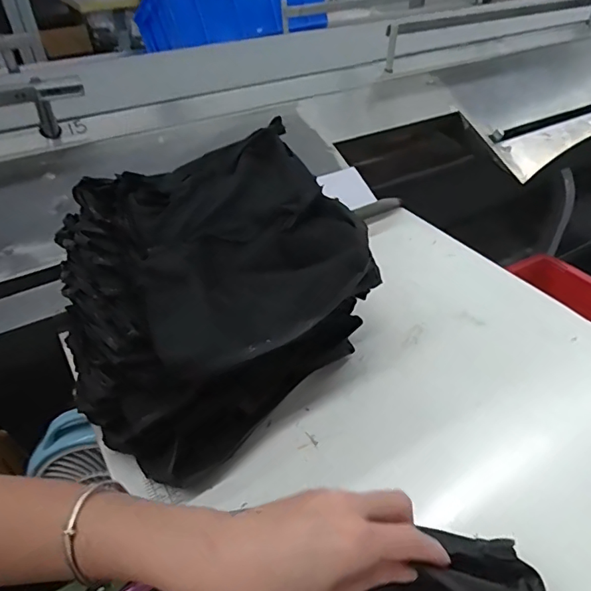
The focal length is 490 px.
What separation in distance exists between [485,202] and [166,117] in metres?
1.112

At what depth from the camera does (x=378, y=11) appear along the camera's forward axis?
2199mm

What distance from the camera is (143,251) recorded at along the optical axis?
0.466 m

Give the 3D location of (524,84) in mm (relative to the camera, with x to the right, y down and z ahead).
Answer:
(607, -559, 1288)

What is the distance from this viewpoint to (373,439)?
0.452 m

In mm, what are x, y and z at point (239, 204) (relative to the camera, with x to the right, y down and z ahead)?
(-63, -102, 543)

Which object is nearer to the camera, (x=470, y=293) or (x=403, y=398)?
(x=403, y=398)

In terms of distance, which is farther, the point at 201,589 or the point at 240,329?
the point at 240,329

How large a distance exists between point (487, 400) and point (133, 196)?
0.414m

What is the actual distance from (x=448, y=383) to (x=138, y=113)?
2.670 feet

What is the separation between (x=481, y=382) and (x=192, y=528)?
344 millimetres

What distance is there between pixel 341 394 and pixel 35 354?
38.2 centimetres

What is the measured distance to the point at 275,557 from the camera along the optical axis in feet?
0.799

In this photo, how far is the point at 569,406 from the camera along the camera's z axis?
0.478 m

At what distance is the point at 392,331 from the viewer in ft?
1.810

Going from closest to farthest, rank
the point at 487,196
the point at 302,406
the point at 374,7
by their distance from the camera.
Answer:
the point at 302,406 → the point at 487,196 → the point at 374,7

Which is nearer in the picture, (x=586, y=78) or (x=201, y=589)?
(x=201, y=589)

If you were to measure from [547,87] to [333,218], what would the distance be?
3.789 ft

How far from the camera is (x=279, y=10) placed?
1.450 metres

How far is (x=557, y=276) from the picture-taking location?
1.143 metres

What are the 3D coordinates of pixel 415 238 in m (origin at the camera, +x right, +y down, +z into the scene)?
(0.175, -0.084, 0.711)

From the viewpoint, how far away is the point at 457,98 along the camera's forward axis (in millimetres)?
1149

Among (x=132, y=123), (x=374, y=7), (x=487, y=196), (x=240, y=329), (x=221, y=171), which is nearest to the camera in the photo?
(x=240, y=329)
